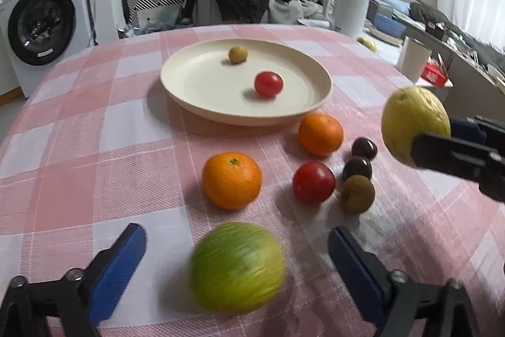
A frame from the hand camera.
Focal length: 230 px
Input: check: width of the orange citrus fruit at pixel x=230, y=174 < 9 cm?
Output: Yep
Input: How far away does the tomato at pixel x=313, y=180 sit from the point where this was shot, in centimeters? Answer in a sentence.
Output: The tomato at pixel x=313, y=180 sits about 14.9 cm away.
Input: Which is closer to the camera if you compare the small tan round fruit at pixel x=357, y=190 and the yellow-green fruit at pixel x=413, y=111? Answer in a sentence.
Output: The yellow-green fruit sits closer.
